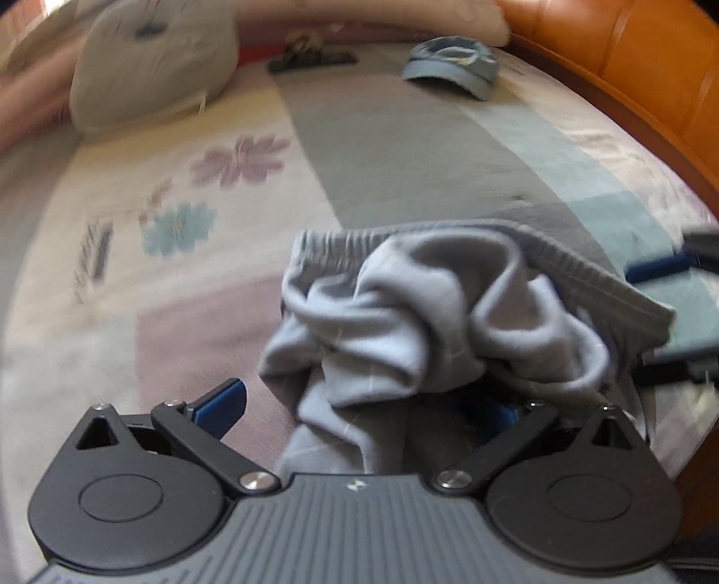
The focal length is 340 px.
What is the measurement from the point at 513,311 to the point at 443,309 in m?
0.032

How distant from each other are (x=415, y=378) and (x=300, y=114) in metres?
0.391

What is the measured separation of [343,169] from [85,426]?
298 millimetres

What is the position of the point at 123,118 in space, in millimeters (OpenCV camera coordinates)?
(-353, -281, 356)

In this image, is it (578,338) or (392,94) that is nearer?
(578,338)

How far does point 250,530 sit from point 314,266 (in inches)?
4.82

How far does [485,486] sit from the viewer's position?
0.060 metres

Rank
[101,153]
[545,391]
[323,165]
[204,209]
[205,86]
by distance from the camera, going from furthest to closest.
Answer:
[205,86], [101,153], [323,165], [204,209], [545,391]

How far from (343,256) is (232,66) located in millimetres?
481

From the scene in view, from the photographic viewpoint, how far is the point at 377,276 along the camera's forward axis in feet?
0.344

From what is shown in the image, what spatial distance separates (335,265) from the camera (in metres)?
0.154

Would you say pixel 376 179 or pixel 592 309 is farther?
pixel 376 179

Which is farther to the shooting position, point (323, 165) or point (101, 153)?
point (101, 153)

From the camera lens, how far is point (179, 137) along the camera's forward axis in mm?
354

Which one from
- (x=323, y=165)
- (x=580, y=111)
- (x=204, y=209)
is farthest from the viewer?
(x=580, y=111)

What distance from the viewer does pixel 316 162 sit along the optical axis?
31.2 cm

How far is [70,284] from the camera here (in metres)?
0.221

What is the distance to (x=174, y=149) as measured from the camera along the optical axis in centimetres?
33.7

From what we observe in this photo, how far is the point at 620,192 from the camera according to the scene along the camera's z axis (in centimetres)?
33.2

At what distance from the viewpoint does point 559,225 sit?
11.01 inches

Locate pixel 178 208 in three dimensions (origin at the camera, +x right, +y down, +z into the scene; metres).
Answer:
(-0.168, -0.090, 0.276)

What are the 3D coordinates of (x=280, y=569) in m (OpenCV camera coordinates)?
(-0.011, 0.039, 0.037)

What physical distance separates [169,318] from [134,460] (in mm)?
175
